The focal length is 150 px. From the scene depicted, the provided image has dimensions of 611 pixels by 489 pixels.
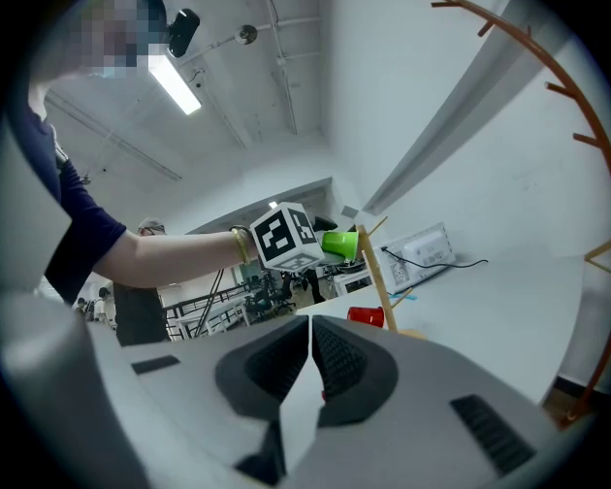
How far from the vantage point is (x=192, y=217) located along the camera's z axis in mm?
2179

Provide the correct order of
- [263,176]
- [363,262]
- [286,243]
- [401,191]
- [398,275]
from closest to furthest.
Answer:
[286,243]
[398,275]
[401,191]
[363,262]
[263,176]

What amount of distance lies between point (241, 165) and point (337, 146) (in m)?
1.58

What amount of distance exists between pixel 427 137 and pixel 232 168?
2.63 meters

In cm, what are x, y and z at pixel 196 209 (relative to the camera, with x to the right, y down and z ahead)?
(-191.6, -60.9, 218.5)

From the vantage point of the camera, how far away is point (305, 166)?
2061 mm

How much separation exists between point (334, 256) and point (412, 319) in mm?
366

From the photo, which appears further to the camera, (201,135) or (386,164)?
(201,135)

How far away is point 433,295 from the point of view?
0.45 m

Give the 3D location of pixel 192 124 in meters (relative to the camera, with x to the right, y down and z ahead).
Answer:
(-1.689, -1.755, 1.460)

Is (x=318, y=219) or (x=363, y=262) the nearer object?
(x=318, y=219)

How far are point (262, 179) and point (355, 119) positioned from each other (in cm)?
155.0

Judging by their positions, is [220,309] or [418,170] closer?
[418,170]

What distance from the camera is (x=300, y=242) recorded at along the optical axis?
179mm

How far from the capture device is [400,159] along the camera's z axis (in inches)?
31.57

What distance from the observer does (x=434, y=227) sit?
0.61 metres

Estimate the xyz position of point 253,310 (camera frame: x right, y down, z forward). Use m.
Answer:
(-1.231, 1.579, 3.204)

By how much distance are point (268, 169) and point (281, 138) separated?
2.159 ft

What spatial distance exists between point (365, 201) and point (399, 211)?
1.577 feet

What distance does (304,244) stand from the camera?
7.20 inches

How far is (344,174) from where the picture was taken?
1.94m

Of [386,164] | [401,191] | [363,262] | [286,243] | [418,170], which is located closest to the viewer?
[286,243]

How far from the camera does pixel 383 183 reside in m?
1.14
